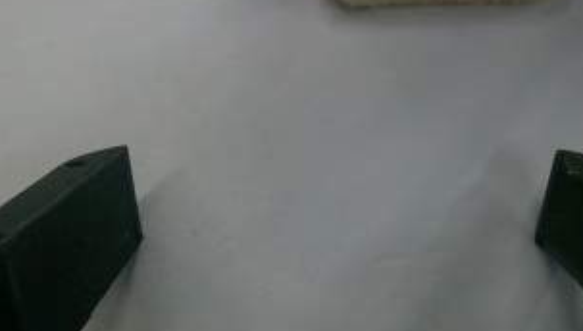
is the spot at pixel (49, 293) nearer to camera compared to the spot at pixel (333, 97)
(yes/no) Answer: Yes.
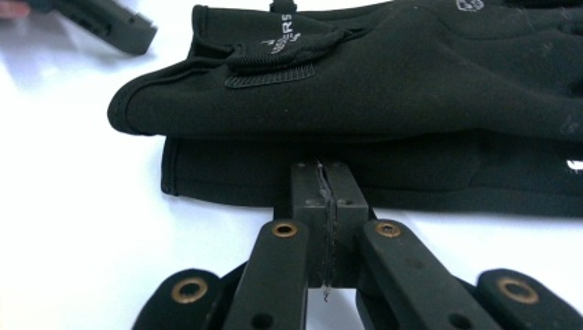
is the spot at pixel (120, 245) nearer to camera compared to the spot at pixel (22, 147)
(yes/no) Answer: Yes.
